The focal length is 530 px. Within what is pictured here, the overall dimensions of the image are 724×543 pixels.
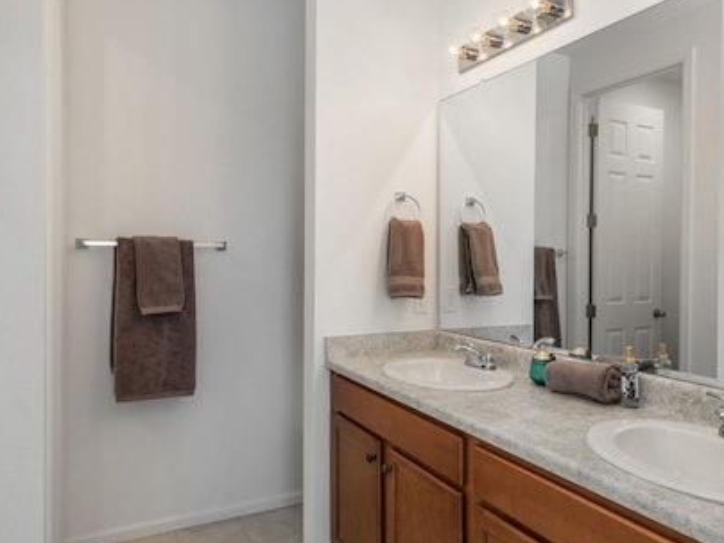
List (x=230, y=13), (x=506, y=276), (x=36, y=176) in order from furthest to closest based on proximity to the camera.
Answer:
(x=230, y=13)
(x=506, y=276)
(x=36, y=176)

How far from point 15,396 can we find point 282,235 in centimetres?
148

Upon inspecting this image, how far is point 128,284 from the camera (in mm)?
2275

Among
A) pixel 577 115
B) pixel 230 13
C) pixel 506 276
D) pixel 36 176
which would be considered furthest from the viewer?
pixel 230 13

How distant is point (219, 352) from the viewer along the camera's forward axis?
2.56 meters

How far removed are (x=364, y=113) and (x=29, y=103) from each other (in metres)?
1.22

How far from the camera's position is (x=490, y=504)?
1.28m

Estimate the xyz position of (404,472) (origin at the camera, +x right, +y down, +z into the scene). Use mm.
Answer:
(128, 611, 1635)

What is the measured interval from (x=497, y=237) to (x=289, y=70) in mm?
1372

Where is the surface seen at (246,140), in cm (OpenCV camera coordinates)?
(-57, -65, 259)

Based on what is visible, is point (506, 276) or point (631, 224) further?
point (506, 276)

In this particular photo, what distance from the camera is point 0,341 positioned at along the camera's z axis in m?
1.37

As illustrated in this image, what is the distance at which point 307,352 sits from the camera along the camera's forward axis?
85.2 inches

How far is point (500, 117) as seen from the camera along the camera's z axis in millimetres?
2105

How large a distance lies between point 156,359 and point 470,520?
1525 millimetres

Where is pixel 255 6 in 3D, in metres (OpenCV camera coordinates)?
(-0.53, -1.32, 2.60)

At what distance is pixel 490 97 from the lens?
6.97 feet

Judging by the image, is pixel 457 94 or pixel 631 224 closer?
pixel 631 224

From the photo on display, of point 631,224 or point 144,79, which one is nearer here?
point 631,224

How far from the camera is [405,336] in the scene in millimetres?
2285

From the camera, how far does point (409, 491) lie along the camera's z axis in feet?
5.27

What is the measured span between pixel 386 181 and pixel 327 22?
68 cm

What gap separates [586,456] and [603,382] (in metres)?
0.44
